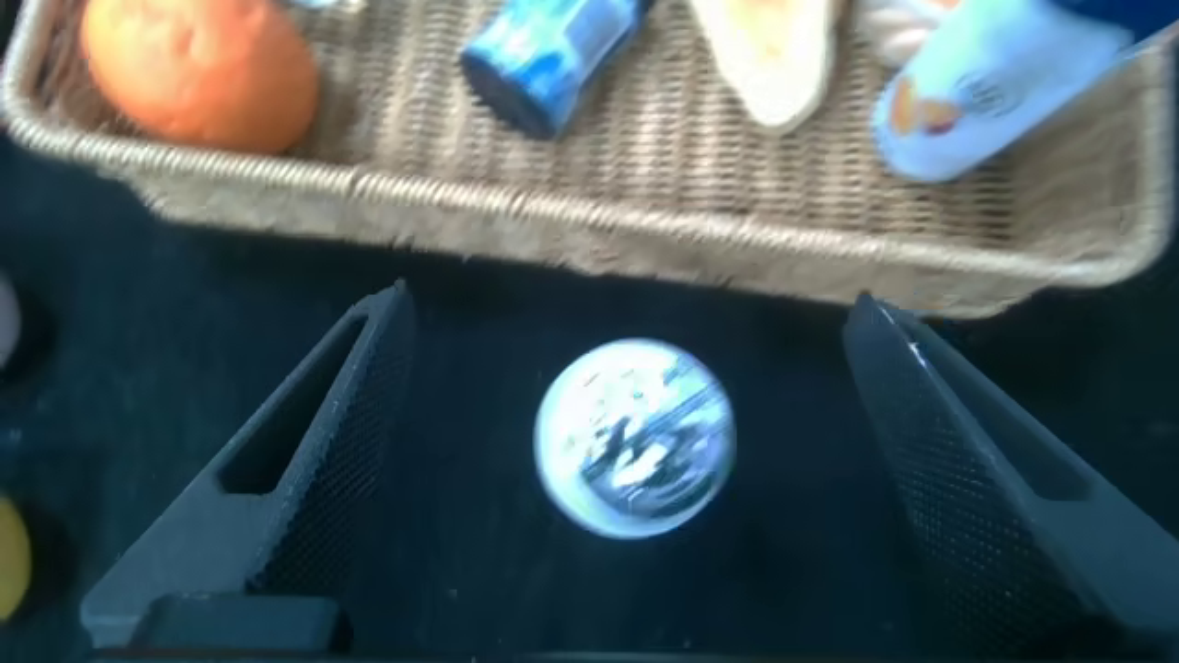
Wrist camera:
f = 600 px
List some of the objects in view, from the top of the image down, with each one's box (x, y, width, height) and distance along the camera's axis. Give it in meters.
wicker basket: [2, 0, 1171, 317], 0.264 m
orange fruit: [81, 0, 238, 153], 0.208 m
beige bread slice: [689, 0, 155, 134], 0.229 m
blue can: [461, 0, 193, 140], 0.223 m
white and blue bottle: [871, 0, 308, 182], 0.187 m
gray round object: [534, 339, 201, 201], 0.108 m

